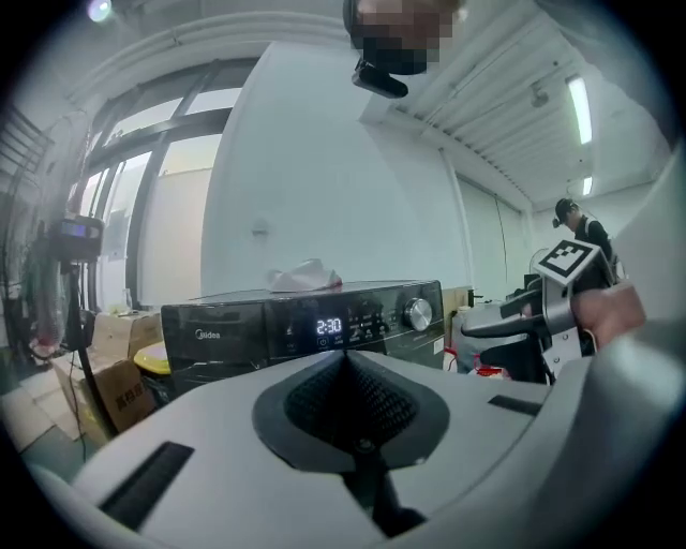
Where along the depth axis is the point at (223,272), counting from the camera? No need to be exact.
approx. 92 cm
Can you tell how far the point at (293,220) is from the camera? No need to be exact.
approx. 107 cm
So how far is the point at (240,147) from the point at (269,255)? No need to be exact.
approx. 93 cm
